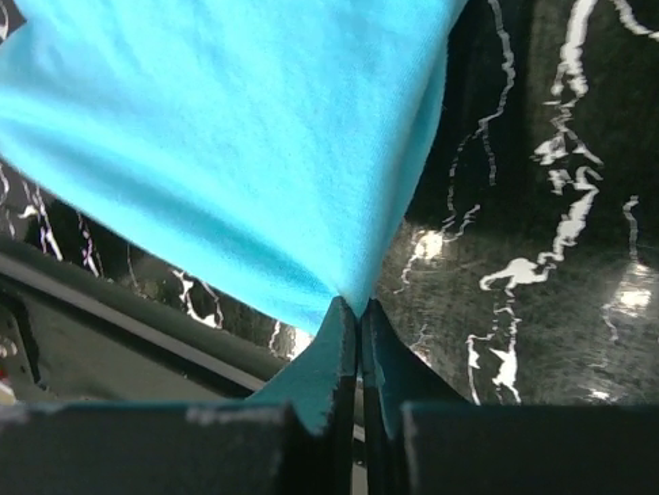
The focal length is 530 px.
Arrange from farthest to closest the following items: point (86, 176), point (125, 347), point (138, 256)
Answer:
1. point (125, 347)
2. point (138, 256)
3. point (86, 176)

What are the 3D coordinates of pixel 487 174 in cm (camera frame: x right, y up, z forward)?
(5.0, 2.3, 16.4)

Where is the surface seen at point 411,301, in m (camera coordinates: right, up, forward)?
(0.031, -0.020, 0.199)

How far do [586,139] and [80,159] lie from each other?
0.601 ft

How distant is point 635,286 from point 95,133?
0.641ft

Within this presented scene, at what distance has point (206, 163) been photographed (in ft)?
0.57

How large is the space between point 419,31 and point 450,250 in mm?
75

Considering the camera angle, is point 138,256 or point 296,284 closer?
point 296,284

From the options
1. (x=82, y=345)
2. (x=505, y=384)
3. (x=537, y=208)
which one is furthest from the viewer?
(x=82, y=345)

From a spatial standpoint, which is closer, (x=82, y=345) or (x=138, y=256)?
(x=138, y=256)

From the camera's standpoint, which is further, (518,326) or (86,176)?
(86,176)

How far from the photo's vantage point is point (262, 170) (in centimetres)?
16.1

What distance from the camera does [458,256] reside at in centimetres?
18.0

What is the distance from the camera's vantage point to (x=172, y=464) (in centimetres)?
3.3

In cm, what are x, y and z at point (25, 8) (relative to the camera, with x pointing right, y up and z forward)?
(-13.2, 10.4, 23.7)

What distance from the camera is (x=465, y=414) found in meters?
0.03

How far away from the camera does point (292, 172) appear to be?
155mm

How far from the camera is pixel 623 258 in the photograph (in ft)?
0.49

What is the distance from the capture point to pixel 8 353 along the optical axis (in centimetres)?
41.1

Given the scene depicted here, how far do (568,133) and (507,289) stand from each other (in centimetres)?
5.5

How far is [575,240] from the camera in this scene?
0.16 meters

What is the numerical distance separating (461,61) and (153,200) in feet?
0.37
